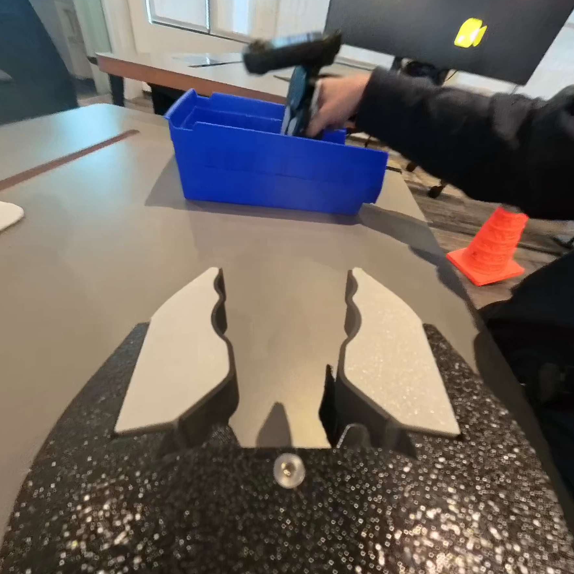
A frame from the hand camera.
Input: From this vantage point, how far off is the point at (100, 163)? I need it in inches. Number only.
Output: 16
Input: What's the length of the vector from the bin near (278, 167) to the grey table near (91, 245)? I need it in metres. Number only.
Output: 0.24
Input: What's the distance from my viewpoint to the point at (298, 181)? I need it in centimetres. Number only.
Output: 37
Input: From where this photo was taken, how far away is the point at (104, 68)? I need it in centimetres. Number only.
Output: 62
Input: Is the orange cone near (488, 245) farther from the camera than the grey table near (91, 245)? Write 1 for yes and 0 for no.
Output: 1
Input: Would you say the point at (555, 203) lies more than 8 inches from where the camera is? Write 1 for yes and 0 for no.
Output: 1
